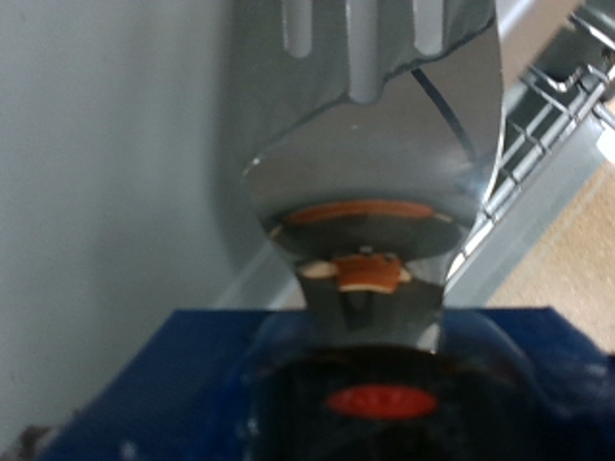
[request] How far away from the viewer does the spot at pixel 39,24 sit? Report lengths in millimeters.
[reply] Around 146 mm.
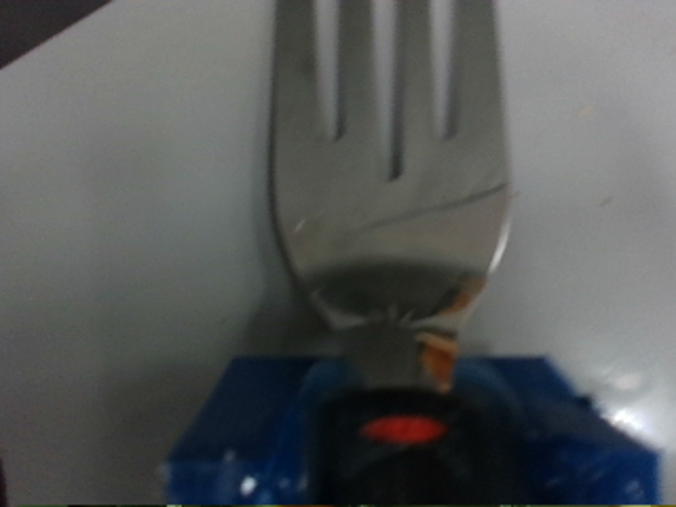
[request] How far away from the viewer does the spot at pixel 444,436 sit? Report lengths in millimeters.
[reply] Around 76 mm.
